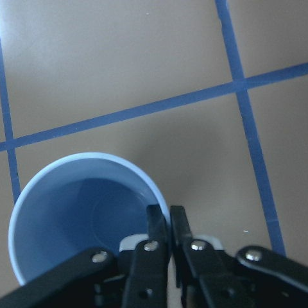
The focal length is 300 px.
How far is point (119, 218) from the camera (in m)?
0.245
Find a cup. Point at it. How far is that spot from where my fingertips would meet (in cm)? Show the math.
Where the fingertips would meet: at (166, 225), depth ~ 15.9 cm
Cup: at (73, 212), depth ~ 21.6 cm
Forward = object depth - fingertip depth = 21.6 - 15.9 = 5.7 cm
Right of the fingertips ~ -6.4 cm
Down from the fingertips ~ 0.4 cm
Straight-line distance = sqrt(forward**2 + right**2 + down**2) = sqrt(5.7**2 + (-6.4)**2 + 0.4**2) = 8.6 cm
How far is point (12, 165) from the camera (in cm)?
31.5
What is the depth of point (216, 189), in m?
0.259
